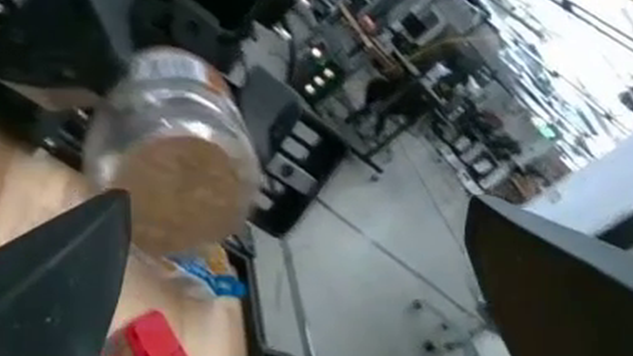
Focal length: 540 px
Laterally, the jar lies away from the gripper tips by 28 millimeters left.
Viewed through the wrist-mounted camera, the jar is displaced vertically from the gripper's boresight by 8 millimeters up.
